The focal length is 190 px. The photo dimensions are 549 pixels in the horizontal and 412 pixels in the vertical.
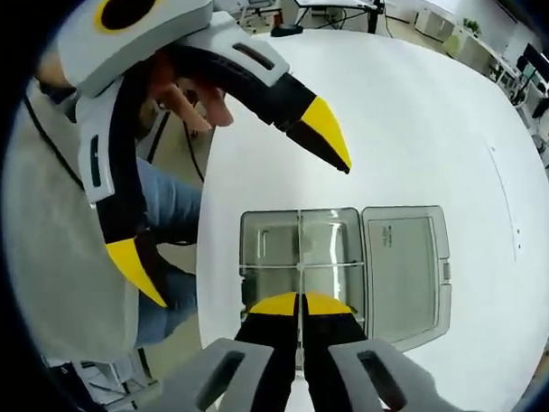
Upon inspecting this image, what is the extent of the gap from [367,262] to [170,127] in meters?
1.81

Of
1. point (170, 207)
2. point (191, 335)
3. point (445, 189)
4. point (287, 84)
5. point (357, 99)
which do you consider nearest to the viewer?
point (287, 84)

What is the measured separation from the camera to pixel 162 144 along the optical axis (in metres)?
1.37

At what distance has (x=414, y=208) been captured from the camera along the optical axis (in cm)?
17.3

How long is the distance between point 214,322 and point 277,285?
0.10 meters

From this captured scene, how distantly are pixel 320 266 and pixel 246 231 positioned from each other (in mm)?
90

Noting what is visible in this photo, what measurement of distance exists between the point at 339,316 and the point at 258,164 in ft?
0.73

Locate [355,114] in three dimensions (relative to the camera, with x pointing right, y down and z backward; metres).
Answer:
(0.128, -0.151, -0.265)

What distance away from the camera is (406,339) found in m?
0.13

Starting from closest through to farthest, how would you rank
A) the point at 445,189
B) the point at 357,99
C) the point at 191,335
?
1. the point at 445,189
2. the point at 357,99
3. the point at 191,335

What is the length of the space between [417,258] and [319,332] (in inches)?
7.37

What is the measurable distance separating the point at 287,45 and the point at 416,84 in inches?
13.58

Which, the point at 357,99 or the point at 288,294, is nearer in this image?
the point at 288,294

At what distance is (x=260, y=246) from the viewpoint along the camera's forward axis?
222 millimetres

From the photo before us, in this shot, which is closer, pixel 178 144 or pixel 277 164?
pixel 277 164

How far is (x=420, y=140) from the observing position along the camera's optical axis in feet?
0.76

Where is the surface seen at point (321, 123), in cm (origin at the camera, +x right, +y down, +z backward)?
(2.5, -4.6, -9.5)

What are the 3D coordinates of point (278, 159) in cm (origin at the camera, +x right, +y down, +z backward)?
(0.5, -6.4, -25.8)

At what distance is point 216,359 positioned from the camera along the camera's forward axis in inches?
1.81

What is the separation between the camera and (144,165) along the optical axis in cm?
33.0

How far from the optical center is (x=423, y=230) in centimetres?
17.9

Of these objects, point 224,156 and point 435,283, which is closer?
point 435,283

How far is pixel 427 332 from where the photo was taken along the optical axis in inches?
5.10
